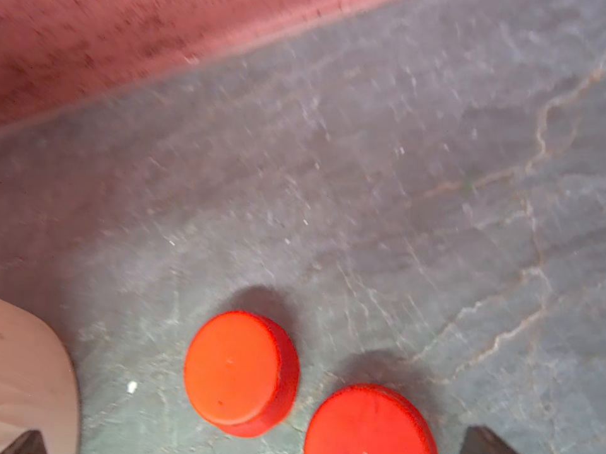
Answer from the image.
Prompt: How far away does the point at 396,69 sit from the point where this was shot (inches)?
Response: 13.9 in

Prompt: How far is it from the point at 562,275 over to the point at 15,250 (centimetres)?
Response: 43.4 cm

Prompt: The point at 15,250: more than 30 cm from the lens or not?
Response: Yep

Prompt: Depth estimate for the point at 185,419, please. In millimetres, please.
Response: 279 mm

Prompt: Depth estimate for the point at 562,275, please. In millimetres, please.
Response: 268 mm

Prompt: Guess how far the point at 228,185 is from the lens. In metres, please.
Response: 0.347 m

